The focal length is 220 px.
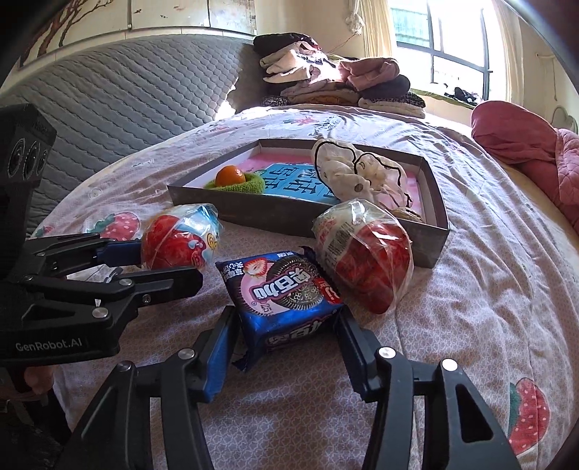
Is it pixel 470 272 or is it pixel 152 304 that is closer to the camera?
pixel 152 304

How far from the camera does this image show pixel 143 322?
5.35 inches

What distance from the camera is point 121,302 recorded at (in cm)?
7.8

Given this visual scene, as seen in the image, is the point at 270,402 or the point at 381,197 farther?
the point at 381,197

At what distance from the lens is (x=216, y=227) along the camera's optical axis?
14.7 cm

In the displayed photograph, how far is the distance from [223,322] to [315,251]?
7.4 cm

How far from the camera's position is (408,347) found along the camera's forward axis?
0.107 m

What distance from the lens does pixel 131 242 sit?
0.444 feet

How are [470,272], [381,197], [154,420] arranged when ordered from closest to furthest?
[154,420] < [470,272] < [381,197]

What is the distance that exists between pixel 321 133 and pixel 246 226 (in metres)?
0.378

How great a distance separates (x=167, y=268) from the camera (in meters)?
0.110

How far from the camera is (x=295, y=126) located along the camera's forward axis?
54.5 centimetres

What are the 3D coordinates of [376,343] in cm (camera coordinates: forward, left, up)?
(8.6, -3.9, -3.9)

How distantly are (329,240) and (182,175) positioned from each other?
1.078ft

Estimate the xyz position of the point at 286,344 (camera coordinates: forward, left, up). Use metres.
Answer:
(0.108, 0.000, -0.047)

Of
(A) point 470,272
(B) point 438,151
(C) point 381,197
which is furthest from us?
(B) point 438,151

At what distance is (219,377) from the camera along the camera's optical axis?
3.01 inches

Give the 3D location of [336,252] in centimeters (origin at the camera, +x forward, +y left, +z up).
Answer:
(12.5, -2.8, 0.0)

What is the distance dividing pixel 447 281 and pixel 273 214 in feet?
0.514

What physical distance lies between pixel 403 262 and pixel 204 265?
0.119 meters

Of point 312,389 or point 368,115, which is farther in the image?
point 368,115

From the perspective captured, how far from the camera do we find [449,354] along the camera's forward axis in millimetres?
95

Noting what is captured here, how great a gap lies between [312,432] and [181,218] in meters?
0.141
